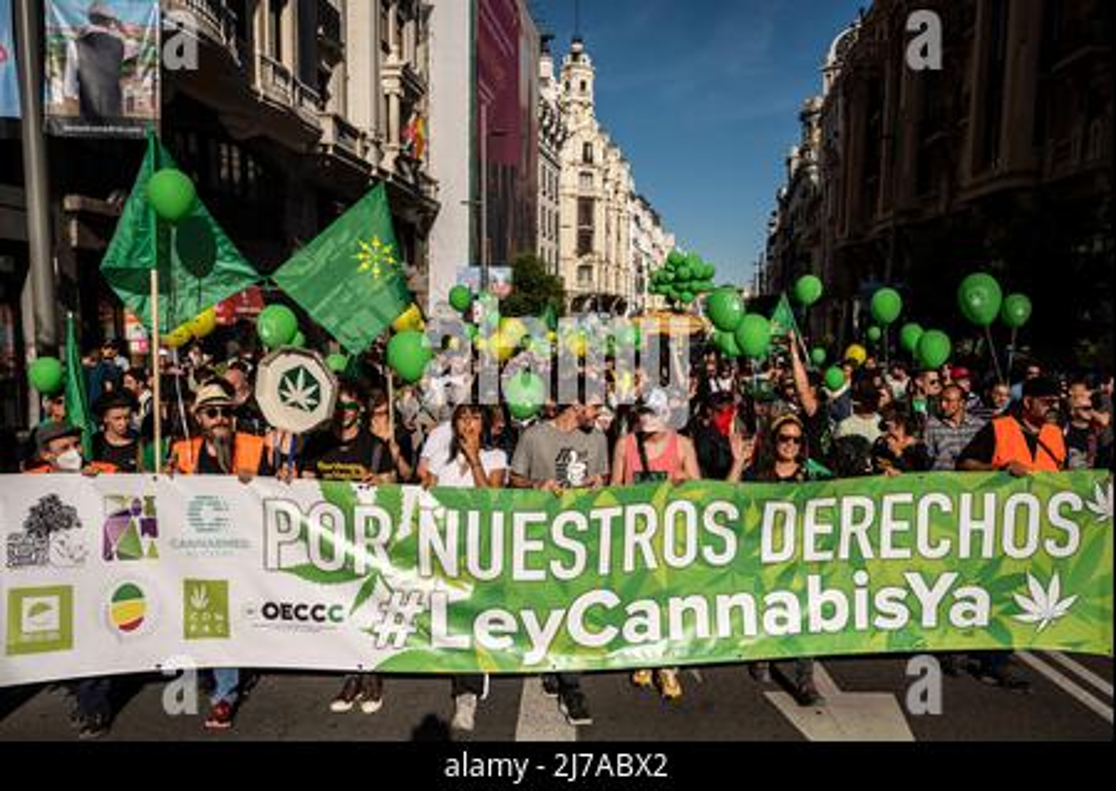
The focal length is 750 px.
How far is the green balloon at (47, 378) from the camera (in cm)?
545.7
